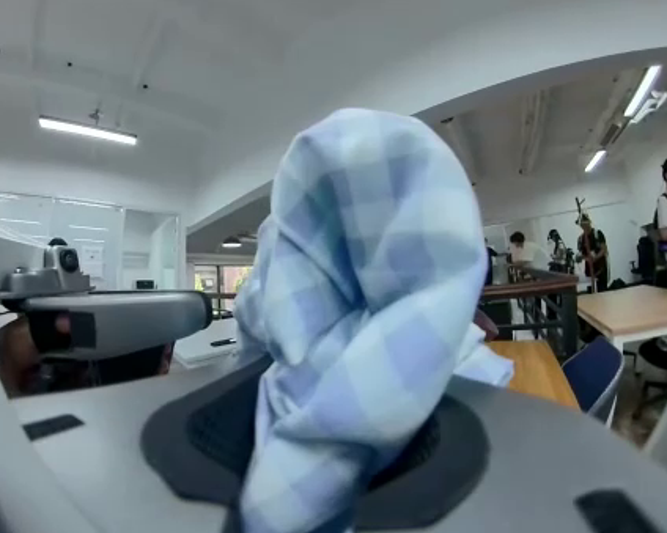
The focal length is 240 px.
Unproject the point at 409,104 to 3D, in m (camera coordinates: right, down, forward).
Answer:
(0.521, -1.079, 1.345)

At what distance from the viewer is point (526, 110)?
2679 millimetres

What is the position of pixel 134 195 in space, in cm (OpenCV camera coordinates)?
(-319.4, -106.3, 303.1)

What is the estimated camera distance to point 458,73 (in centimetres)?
111.9

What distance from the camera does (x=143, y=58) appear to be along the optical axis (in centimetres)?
168.0

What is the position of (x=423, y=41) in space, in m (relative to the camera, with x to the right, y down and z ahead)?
(0.672, -1.612, 1.228)

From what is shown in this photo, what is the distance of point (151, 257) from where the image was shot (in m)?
4.21

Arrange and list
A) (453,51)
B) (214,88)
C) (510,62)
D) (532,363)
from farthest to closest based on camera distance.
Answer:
(214,88), (453,51), (510,62), (532,363)

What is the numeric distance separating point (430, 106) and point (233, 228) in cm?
583.2

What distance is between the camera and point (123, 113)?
2364mm

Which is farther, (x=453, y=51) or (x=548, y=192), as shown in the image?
(x=548, y=192)

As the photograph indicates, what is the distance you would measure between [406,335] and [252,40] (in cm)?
314.0

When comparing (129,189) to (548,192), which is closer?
(129,189)

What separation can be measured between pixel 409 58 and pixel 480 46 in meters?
0.51

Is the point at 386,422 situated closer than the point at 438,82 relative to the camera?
Yes

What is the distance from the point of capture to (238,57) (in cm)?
202.2

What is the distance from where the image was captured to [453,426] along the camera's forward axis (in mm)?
86

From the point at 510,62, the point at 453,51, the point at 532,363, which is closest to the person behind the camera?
the point at 532,363

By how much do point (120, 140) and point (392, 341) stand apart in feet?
11.23

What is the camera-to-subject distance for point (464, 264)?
0.09m

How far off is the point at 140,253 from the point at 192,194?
5.912ft

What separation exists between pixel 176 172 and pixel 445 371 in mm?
4717

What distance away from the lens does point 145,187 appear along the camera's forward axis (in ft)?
10.34
